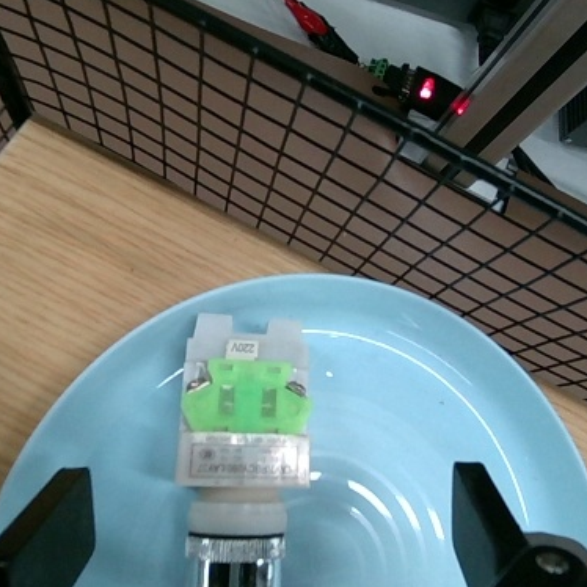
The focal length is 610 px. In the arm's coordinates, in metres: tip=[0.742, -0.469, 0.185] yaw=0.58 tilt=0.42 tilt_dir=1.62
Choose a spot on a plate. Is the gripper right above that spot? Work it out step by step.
Plate: pixel (415, 391)
Spot straight below the gripper: (275, 478)
Gap right in the picture ~ 0.052 m
Gap up in the picture ~ 0.023 m
Picture right, in the arm's axes = (cos(yaw), sin(yaw)) = (cos(0.58), sin(0.58)) = (0.836, 0.548)
Picture up, in the arm's axes = (-sin(yaw), cos(yaw)) = (-0.548, 0.836)
Move = gap right * picture right + gap up * picture up = 0.052 * (0.836, 0.548) + 0.023 * (-0.548, 0.836) = (0.031, 0.048) m
New position = tip + move = (0.742, -0.469) + (0.031, 0.048) = (0.773, -0.421) m
Distance to move = sqrt(0.031**2 + 0.048**2) = 0.057 m
Lined up (within 0.02 m)? 0.057 >= 0.02, so no
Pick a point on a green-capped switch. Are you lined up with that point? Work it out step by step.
Green-capped switch: pixel (248, 394)
Spot straight below the gripper: (275, 478)
Gap right in the picture ~ -0.007 m
Gap up in the picture ~ 0.022 m
Picture right, in the arm's axes = (cos(yaw), sin(yaw)) = (cos(0.58), sin(0.58)) = (0.836, 0.548)
Picture up, in the arm's axes = (-sin(yaw), cos(yaw)) = (-0.548, 0.836)
Move = gap right * picture right + gap up * picture up = -0.007 * (0.836, 0.548) + 0.022 * (-0.548, 0.836) = (-0.018, 0.015) m
New position = tip + move = (0.742, -0.469) + (-0.018, 0.015) = (0.724, -0.454) m
Distance to move = sqrt((-0.018)**2 + 0.015**2) = 0.023 m
Lined up (within 0.02 m)? 0.023 >= 0.02, so no
